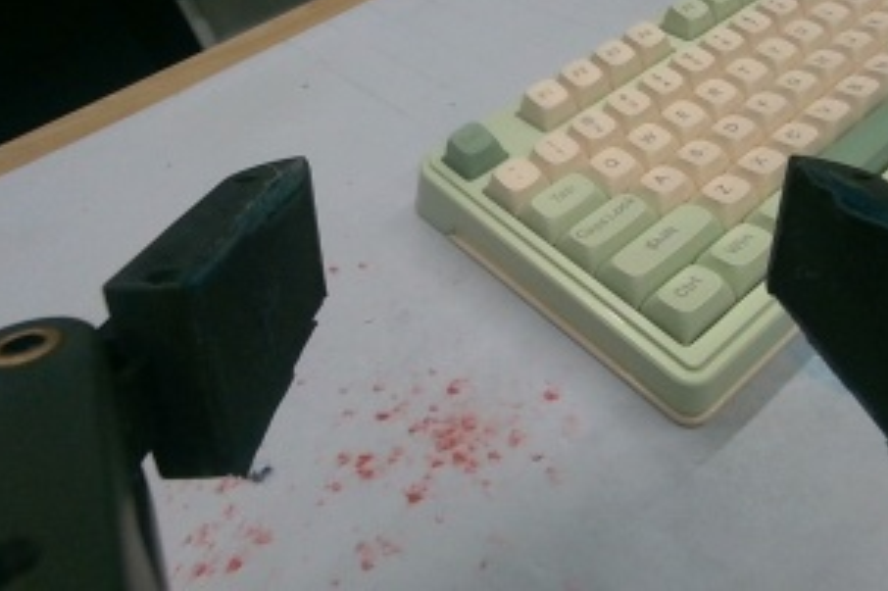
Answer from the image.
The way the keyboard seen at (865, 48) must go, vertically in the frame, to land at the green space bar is down.
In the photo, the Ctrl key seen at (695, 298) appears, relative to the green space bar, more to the left.
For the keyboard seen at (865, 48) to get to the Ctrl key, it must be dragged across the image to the left.
